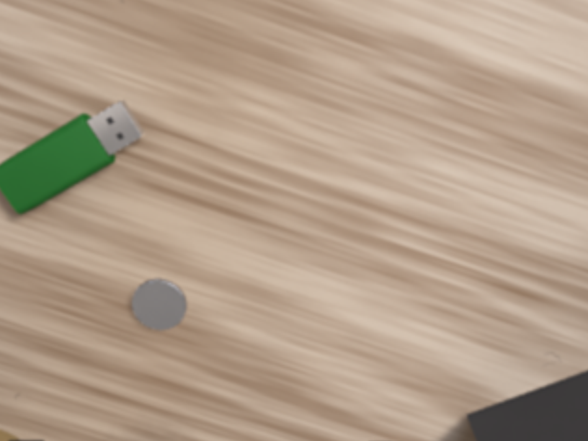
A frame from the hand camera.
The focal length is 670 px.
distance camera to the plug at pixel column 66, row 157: 7.8 inches
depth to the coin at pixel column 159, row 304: 8.6 inches
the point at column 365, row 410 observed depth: 9.2 inches
